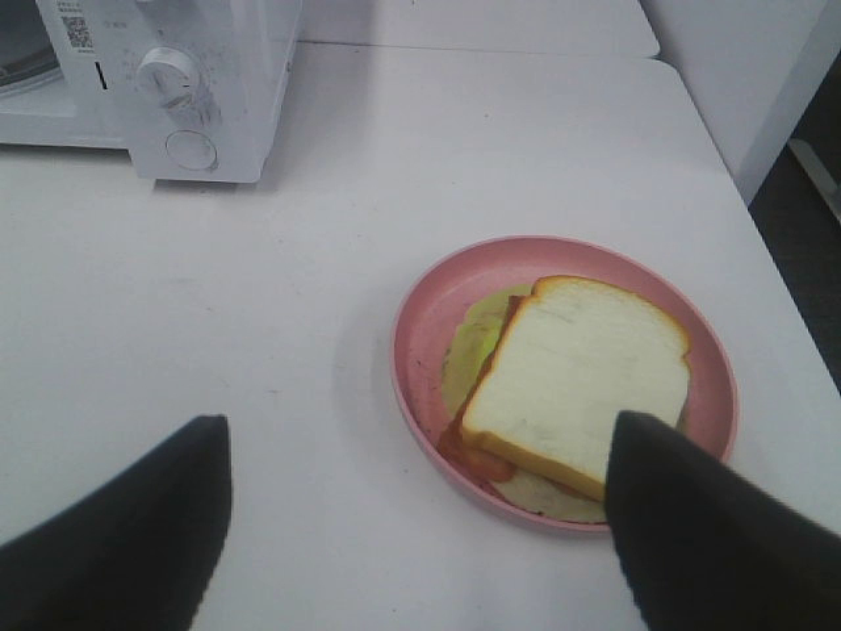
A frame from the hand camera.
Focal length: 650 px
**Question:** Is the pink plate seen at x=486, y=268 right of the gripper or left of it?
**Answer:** right

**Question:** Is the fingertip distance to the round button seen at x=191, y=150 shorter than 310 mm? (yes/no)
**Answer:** no

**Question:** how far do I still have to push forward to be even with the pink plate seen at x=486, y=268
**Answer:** 13.1 in

